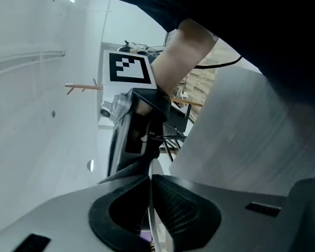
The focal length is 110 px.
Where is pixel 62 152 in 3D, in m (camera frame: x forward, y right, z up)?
(3.387, -3.887, -1.118)

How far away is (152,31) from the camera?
9.641ft

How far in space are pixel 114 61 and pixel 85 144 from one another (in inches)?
229.20

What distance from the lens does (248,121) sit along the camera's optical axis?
0.317 metres

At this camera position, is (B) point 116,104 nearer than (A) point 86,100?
Yes

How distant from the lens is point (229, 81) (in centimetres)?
39.3

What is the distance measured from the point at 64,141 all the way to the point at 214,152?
5.255 metres

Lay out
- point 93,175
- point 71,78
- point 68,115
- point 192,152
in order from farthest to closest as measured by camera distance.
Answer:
point 93,175 > point 68,115 > point 71,78 > point 192,152

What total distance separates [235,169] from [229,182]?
2.35 inches

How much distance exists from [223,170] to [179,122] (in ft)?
1.252

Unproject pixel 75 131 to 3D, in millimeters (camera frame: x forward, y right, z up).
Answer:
(4049, -3725, -283)

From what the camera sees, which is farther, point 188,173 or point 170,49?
point 188,173

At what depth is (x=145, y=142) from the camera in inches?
5.14

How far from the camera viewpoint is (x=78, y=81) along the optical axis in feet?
10.176

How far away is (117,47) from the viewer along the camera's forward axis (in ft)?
9.752

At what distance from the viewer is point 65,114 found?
3518 mm

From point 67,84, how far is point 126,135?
1081mm

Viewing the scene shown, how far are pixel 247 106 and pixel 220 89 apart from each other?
0.162 meters

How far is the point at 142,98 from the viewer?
12.2 cm

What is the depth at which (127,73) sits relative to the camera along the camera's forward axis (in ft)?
0.382

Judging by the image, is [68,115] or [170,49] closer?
[170,49]

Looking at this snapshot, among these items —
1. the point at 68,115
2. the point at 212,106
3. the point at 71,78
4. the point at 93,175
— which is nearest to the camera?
the point at 212,106

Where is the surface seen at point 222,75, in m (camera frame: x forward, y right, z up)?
(0.427, 0.308, 0.233)
